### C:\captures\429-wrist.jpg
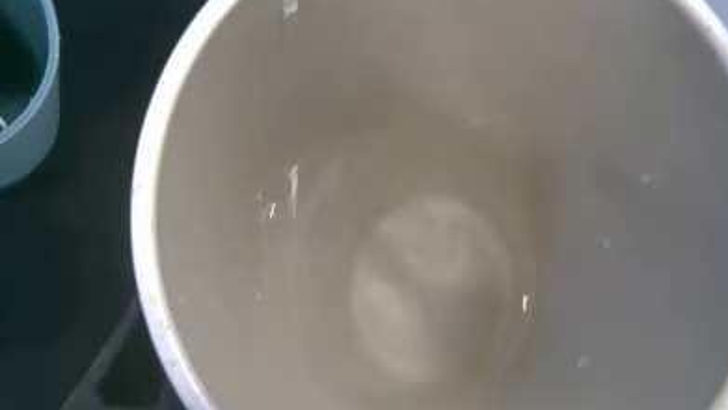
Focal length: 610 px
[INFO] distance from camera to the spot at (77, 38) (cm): 26.9
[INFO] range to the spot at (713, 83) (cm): 7.5
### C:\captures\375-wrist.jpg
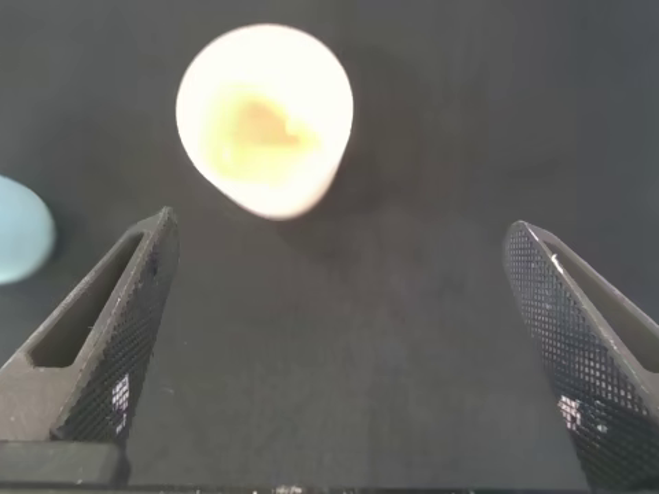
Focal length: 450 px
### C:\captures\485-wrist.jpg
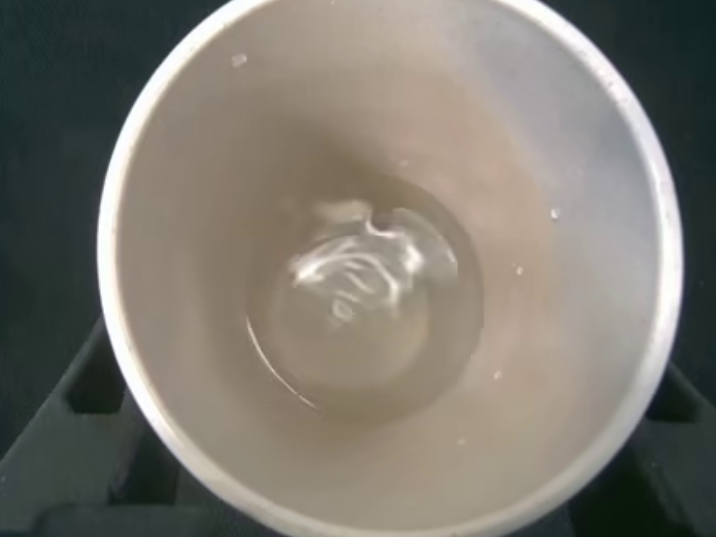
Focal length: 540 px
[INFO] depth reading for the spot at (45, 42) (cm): 18.7
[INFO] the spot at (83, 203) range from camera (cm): 17.7
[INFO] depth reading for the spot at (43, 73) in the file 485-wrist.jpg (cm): 18.5
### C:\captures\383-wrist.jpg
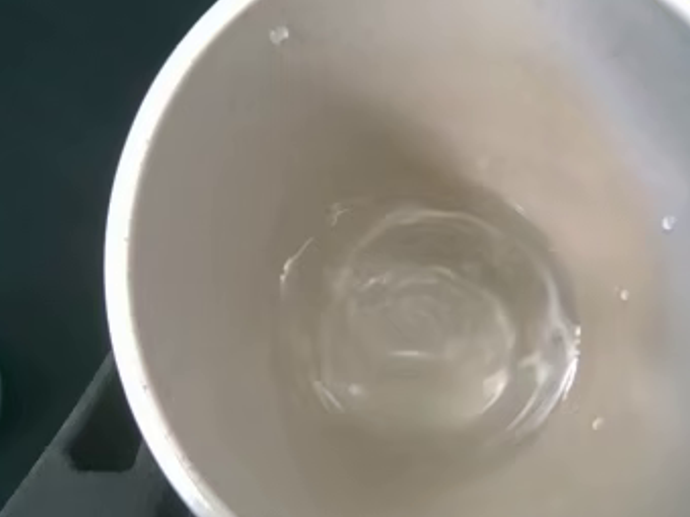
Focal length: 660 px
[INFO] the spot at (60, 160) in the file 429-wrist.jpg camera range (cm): 26.2
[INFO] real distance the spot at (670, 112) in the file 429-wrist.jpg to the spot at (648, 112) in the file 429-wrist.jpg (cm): 0.4
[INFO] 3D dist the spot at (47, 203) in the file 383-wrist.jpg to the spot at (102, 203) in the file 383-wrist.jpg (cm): 2.2
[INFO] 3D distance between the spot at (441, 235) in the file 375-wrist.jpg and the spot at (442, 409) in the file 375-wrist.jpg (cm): 11.0
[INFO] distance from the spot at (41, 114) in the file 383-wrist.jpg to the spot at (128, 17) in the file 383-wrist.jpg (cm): 5.4
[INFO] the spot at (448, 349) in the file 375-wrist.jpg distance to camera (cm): 28.3
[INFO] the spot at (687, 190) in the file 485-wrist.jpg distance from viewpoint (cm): 17.8
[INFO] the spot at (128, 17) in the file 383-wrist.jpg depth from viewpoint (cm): 28.6
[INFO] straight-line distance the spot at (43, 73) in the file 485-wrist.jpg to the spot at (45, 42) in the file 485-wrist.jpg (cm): 1.2
